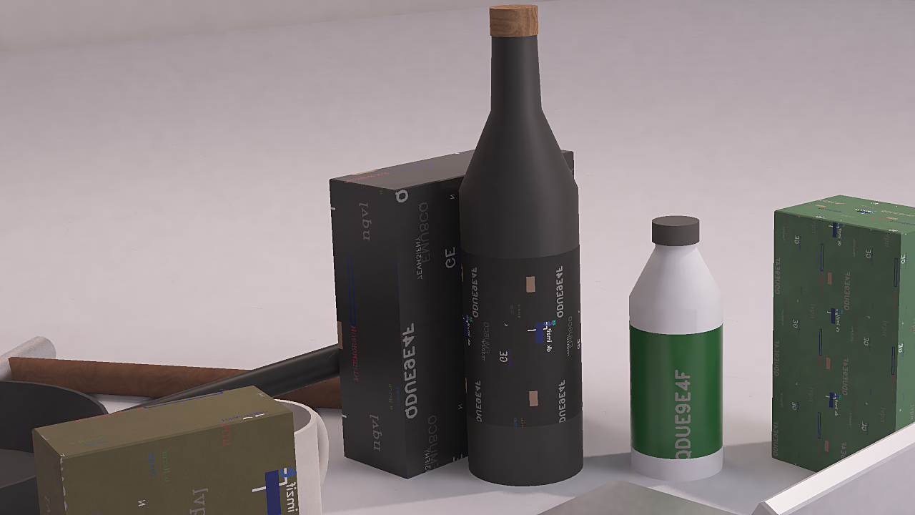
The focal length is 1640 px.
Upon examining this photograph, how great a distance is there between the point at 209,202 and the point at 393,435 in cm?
96.0

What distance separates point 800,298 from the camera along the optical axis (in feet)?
3.405

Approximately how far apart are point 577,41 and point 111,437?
9.764ft

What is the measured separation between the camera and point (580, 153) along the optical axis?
2206 millimetres

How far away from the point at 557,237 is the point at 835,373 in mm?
194

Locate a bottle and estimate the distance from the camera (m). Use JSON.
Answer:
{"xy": [520, 277], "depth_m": 1.016}

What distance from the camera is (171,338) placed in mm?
1407

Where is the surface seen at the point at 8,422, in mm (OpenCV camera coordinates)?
(-313, 115, 1144)

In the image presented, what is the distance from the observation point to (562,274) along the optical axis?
1.025 meters

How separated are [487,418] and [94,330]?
1.710ft

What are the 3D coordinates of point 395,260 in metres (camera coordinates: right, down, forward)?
(-0.039, 0.002, 1.033)

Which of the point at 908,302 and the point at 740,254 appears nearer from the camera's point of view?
the point at 908,302

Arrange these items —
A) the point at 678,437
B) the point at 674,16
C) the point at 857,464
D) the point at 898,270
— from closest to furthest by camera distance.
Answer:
the point at 857,464
the point at 898,270
the point at 678,437
the point at 674,16

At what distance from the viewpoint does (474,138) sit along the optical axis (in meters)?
2.354

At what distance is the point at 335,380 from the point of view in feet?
3.934

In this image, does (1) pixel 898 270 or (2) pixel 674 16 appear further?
(2) pixel 674 16

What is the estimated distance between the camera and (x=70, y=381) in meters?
1.254

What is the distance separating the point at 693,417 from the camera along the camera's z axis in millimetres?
1038
